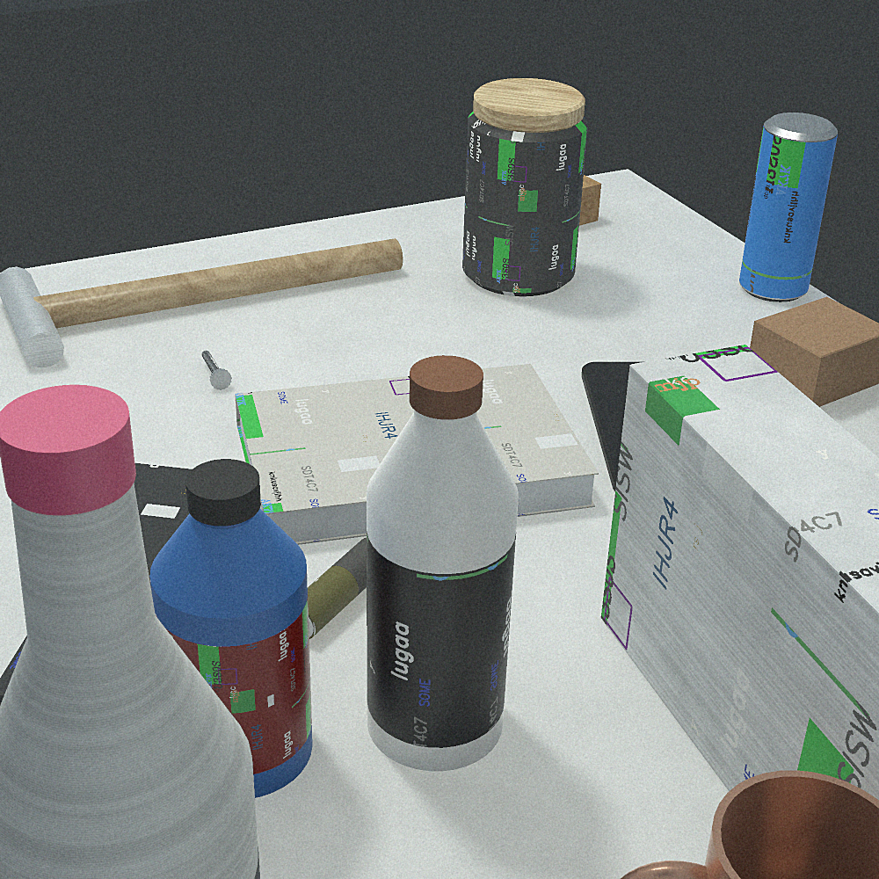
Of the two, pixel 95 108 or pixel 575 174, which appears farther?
pixel 95 108

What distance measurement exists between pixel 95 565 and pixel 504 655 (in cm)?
32.6

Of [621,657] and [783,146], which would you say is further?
[783,146]

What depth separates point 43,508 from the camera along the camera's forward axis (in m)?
0.312

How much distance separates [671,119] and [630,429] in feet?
12.021

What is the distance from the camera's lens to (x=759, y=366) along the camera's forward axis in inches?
25.44

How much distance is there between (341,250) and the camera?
1051 millimetres

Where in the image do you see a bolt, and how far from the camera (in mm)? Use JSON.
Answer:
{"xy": [217, 374], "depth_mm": 912}

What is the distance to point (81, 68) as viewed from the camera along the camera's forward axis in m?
4.412

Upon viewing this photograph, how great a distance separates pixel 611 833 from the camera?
1.984ft

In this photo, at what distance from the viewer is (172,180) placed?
3634 millimetres

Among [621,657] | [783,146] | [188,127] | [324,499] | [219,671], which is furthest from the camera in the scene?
[188,127]

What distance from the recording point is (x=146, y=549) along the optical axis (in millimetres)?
704

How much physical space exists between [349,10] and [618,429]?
14.773ft

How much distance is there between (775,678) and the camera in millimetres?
571

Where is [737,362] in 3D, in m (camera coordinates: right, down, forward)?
(0.141, -0.036, 0.649)

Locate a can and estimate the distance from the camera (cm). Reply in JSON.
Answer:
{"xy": [787, 206], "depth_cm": 100.8}

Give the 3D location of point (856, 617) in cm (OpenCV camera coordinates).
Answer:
(15.4, 6.6, 50.9)

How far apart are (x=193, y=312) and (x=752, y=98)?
11.999ft
